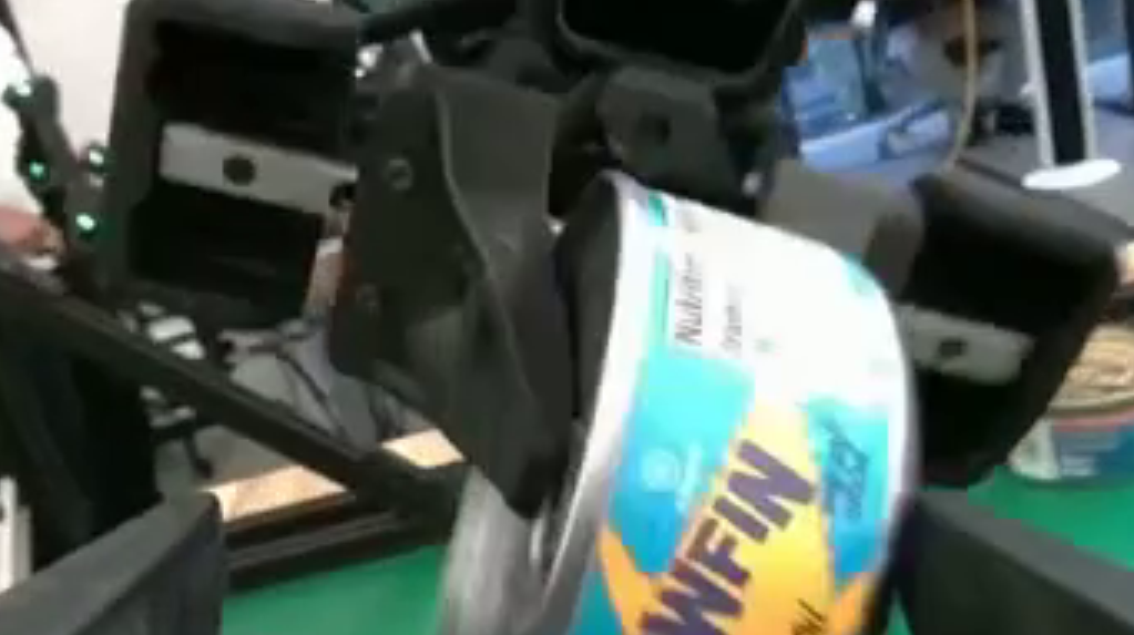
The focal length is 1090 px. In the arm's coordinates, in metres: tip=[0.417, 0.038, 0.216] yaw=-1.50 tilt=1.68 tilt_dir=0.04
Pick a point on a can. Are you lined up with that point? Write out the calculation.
Can: at (706, 556)
Spot straight below the gripper: (587, 548)
Offset right in the picture: about 0.010 m
Offset up in the picture: about -0.010 m
Picture right, in the arm's axes = (cos(yaw), sin(yaw)) = (cos(-1.50), sin(-1.50)) = (0.071, -0.997)
Picture up, in the arm's axes = (-sin(yaw), cos(yaw)) = (0.997, 0.071)
Move = offset right * picture right + offset up * picture up = 0.010 * (0.071, -0.997) + (-0.010) * (0.997, 0.071) = (-0.009, -0.011) m
Target = tip + move = (0.417, 0.038) + (-0.009, -0.011) = (0.408, 0.027) m
Length of the move = sqrt((-0.009)^2 + (-0.011)^2) = 0.014 m
Lined up (within 0.02 m)? 0.014 < 0.02, so yes
